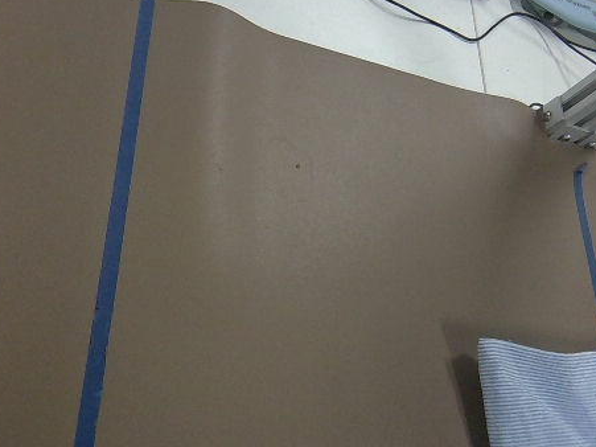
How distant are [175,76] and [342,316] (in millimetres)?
205

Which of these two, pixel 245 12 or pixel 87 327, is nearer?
pixel 87 327

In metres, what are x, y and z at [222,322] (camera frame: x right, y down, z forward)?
(-0.046, 0.061, 0.379)

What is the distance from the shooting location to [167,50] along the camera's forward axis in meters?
0.439

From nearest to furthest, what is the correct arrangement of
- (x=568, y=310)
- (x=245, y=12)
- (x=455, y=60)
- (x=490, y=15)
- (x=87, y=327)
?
(x=87, y=327) < (x=568, y=310) < (x=245, y=12) < (x=455, y=60) < (x=490, y=15)

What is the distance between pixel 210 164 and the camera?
418 millimetres

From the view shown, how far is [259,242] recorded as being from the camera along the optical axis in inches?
16.14

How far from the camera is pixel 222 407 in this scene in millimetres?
359

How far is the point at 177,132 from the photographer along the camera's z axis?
16.40 inches

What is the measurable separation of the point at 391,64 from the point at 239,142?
1.031ft

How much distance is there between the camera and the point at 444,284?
0.459 meters

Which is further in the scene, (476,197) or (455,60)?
(455,60)

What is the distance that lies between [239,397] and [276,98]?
0.724ft

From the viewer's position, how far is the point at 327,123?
0.473m

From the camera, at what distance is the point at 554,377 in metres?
0.448

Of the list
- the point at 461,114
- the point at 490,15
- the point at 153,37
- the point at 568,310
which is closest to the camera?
the point at 153,37

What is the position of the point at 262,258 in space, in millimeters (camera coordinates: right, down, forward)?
(-24, 23, 407)

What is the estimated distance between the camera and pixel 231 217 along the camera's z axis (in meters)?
0.409

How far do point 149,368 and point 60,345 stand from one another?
0.165 ft

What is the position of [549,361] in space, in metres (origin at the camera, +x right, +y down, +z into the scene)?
(0.183, 0.101, 0.450)

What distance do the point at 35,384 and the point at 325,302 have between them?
7.22 inches

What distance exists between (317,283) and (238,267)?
0.186 ft

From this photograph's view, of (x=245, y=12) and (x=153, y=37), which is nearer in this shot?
(x=153, y=37)
